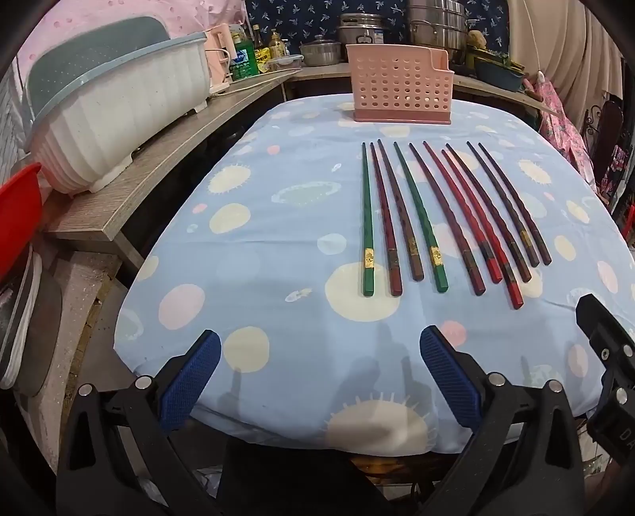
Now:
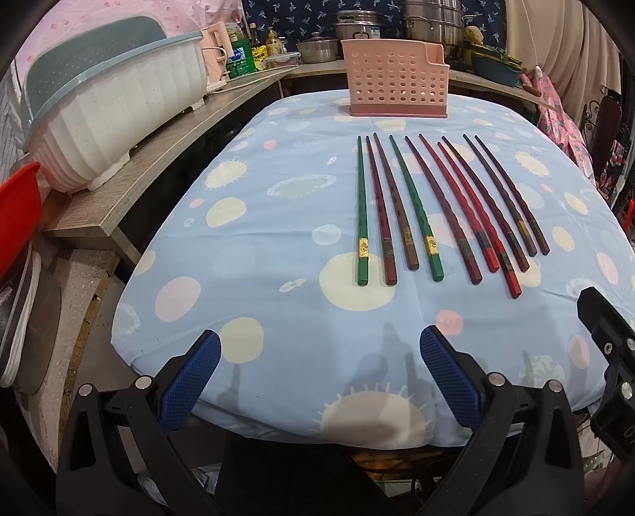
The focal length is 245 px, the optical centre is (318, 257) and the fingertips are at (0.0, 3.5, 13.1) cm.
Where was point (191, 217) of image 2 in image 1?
[194, 223]
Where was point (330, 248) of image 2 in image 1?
[335, 258]
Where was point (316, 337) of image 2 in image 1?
[322, 347]
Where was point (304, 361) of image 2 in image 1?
[309, 370]
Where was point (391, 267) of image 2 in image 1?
[397, 278]
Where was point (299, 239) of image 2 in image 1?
[304, 248]
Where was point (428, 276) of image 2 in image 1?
[432, 286]
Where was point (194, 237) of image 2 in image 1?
[198, 243]
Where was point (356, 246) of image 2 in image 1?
[361, 256]
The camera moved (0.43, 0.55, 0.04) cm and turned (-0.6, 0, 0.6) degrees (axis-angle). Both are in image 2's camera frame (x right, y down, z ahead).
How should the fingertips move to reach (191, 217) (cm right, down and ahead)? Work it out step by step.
Same point in image 1: (194, 223)
Lens distortion: too large to triangulate
Estimated depth ≈ 25.4 cm
Right of the camera ≈ -14.8 cm
Down from the camera ≈ -4.6 cm
From the fingertips = (right, down, depth) − fingertips = (-14.8, -4.6, 25.4) − (0.0, 3.5, 13.1) = (-14.8, -8.1, 12.3) cm
Between the fingers? no
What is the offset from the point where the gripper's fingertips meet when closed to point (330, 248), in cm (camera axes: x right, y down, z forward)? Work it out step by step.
Same point in image 1: (335, 258)
Lens distortion: small
With the camera's turn undone = (335, 258) rotated by (0.6, 0, -0.6) degrees = (335, 255)
Parallax in y = 255 − 248 = 7 px, too small to triangulate
Estimated depth ≈ 19.5 cm
Right of the camera = (x − centre x) × depth / focal length = (330 − 318) × 19.5 / 245 = 1.0 cm
Down from the camera = (y − centre y) × depth / focal length = (248 − 257) × 19.5 / 245 = -0.7 cm
From the fingertips = (right, down, depth) − fingertips = (1.0, -0.7, 19.5) − (0.0, 3.5, 13.1) = (1.0, -4.2, 6.4) cm
Between the fingers? no
